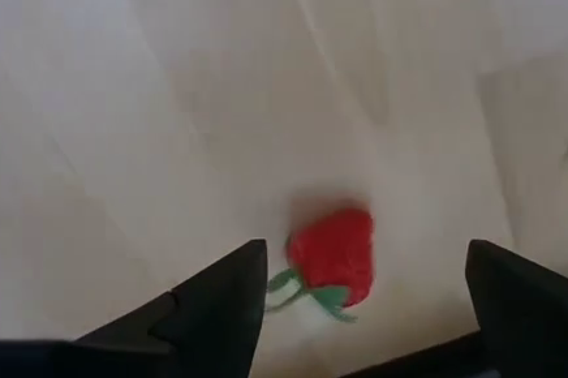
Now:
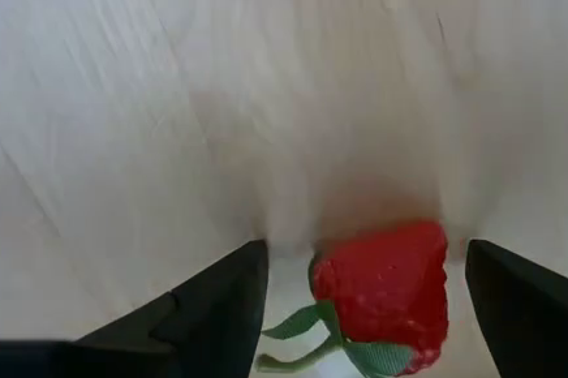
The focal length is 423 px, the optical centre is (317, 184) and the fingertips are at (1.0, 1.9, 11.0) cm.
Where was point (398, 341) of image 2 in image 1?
[340, 282]
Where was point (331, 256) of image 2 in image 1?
[299, 236]
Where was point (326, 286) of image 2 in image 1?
[297, 256]
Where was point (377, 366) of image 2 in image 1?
[330, 302]
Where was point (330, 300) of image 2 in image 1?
[299, 264]
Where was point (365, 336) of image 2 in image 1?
[321, 284]
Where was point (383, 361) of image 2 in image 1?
[333, 299]
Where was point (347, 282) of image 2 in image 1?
[308, 250]
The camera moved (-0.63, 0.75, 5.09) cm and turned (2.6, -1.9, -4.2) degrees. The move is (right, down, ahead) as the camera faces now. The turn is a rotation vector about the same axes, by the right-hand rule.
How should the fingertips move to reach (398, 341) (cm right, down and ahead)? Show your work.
Match in image 1: (340, 282)
Lens distortion: small
With the camera's turn undone = (340, 282) rotated by (-2.6, 1.9, 4.2) degrees = (346, 305)
Disparity in x = 346 - 398 = -52 px
Pixels from centre = 346 - 317 = 29 px
Depth = (focal length * move right - pixels from centre * move ahead) / disparity = (423 * (-0.63) - 29 * 5.09) / (-52) = (-266.49 - 147.61) / (-52) = -414.1 / (-52) = 8.0 cm
Right of the camera = (x - centre x) * depth / focal length = (398 - 317) * 8.0 / 423 = 1.5 cm
Down from the camera = (y - centre y) * depth / focal length = (341 - 184) * 8.0 / 423 = 3.0 cm
Offset = (right, down, depth) - fingertips = (1.5, 3.0, 8.0) - (1.0, 1.9, 11.0) = (0.5, 1.1, -3.0) cm
Between the fingers? maybe
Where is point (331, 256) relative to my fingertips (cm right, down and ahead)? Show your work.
Match in image 1: (299, 236)
Lens distortion: small
With the camera's turn undone = (299, 236) rotated by (-2.6, 1.9, 4.2) degrees = (308, 255)
Disparity in x = 308 - 331 = -23 px
Pixels from centre = 308 - 317 = -9 px
Depth = (focal length * move right - pixels from centre * move ahead) / disparity = (423 * (-0.63) - (-9) * 5.09) / (-23) = (-266.49 - (-45.81)) / (-23) = -220.68 / (-23) = 9.6 cm
Right of the camera = (x - centre x) * depth / focal length = (331 - 317) * 9.6 / 423 = 0.3 cm
Down from the camera = (y - centre y) * depth / focal length = (256 - 184) * 9.6 / 423 = 1.6 cm
Offset = (right, down, depth) - fingertips = (0.3, 1.6, 9.6) - (1.0, 1.9, 11.0) = (-0.7, -0.3, -1.4) cm
Between the fingers? yes
